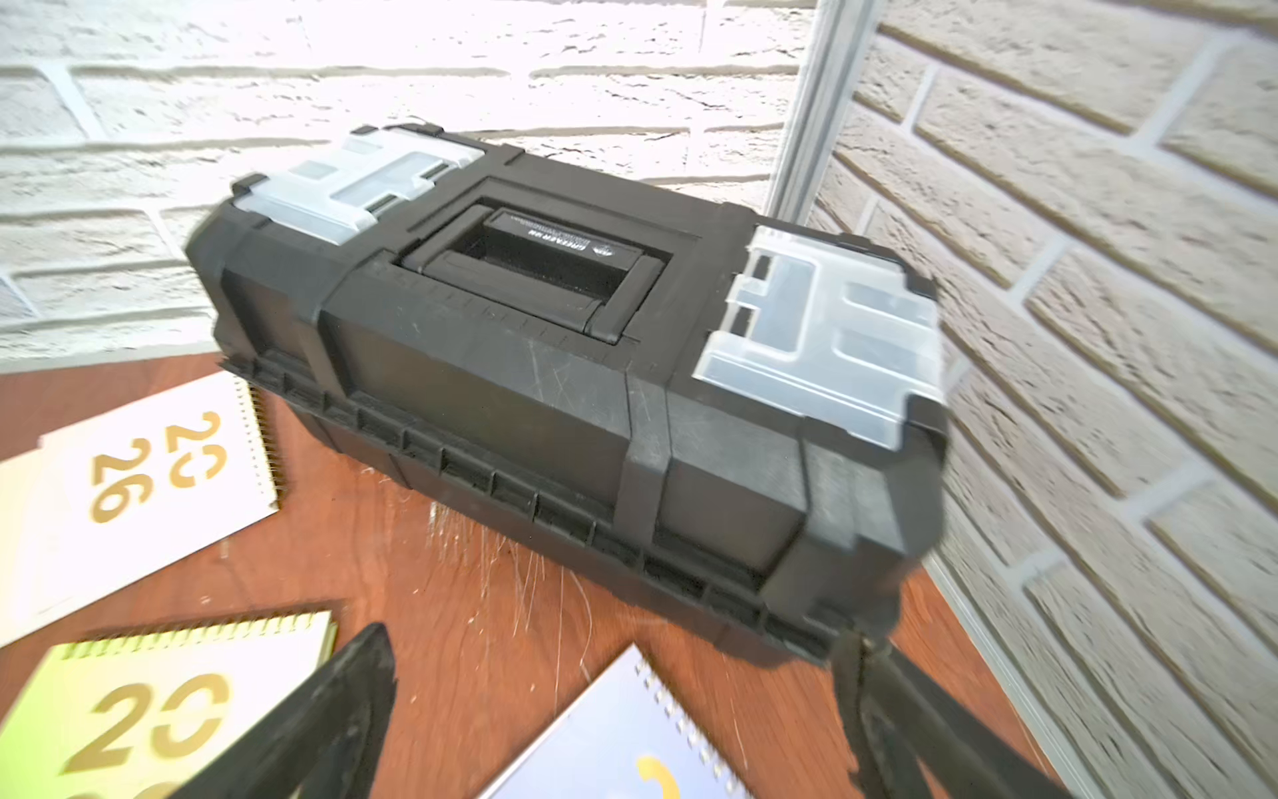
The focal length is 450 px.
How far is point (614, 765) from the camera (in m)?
0.239
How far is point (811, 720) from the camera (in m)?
0.265
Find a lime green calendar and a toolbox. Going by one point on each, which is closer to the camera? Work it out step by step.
Lime green calendar: pixel (130, 708), depth ≈ 24.9 cm
Toolbox: pixel (641, 370), depth ≈ 19.1 cm
Depths: 19.1 < 24.9
Closer to the camera: toolbox
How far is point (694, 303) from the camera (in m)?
0.222
